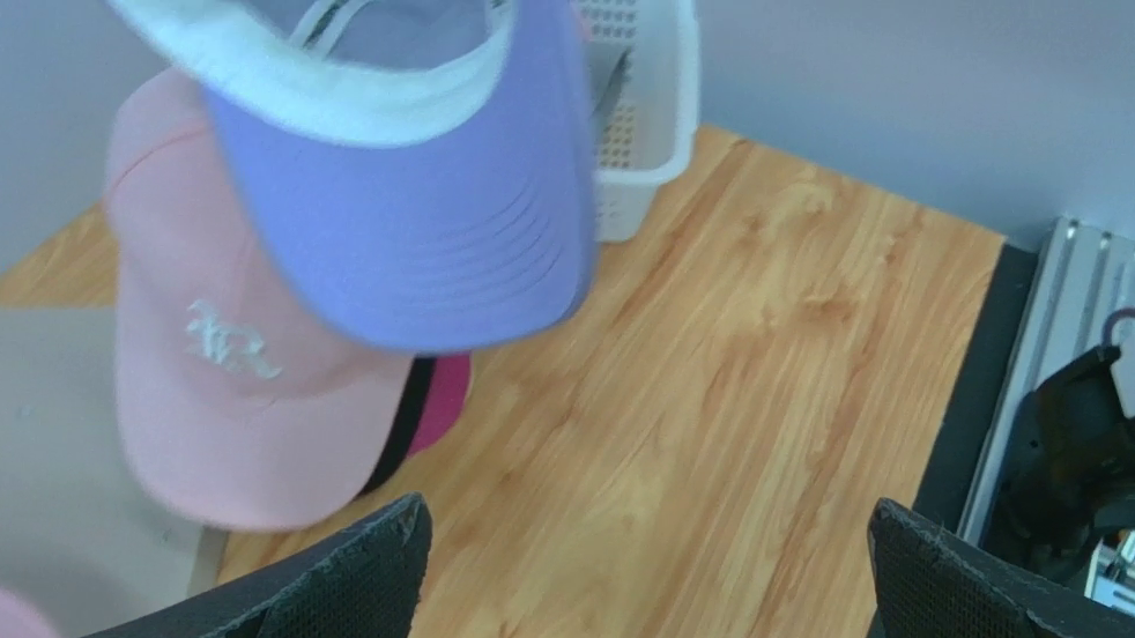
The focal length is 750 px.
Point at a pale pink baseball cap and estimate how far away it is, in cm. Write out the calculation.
Position in the image: (257, 400)
Edge pixels: (103, 202), (343, 506)
Size in pixels = √((343 − 103)² + (506 − 202)²) = 387 px
Real size ≈ 19.6 cm
Depth = focal length × real size ÷ size in pixels = 750 × 19.6 ÷ 387 = 38.0 cm
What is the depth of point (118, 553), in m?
0.462
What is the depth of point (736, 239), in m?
0.646
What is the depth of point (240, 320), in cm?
34.8
